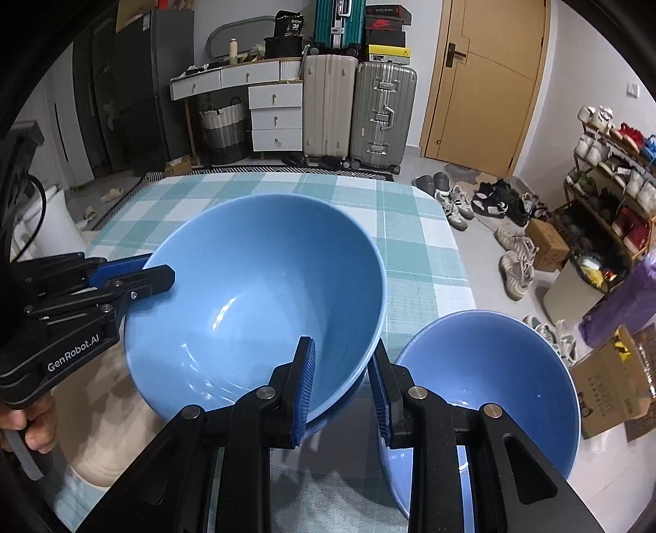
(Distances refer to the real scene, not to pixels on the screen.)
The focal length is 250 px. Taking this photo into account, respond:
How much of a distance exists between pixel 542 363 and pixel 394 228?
31.3 cm

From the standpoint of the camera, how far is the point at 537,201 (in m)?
1.500

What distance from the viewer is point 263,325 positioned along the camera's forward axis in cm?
20.4

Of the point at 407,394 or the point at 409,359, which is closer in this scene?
the point at 407,394

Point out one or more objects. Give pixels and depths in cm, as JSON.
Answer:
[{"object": "floor", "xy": [484, 239], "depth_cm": 127.4}, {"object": "large blue bowl", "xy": [262, 295], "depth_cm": 21.6}]

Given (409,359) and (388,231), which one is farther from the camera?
(388,231)

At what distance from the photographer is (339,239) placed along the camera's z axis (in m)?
0.184

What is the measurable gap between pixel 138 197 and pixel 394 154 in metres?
1.629

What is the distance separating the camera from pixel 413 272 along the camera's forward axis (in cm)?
34.8

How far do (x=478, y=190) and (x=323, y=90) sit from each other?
1.317 m

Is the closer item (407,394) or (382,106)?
(407,394)

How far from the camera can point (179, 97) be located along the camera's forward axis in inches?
48.75

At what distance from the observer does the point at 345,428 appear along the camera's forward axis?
0.685 feet

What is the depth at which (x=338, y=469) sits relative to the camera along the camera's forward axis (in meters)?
0.182

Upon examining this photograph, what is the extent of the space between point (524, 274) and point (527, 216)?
782 mm

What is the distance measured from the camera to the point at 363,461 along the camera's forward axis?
189mm

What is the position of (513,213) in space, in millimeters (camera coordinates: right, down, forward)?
(1237, -497, 1424)

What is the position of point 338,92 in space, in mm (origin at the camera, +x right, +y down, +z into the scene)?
(-10, -1255, 1294)
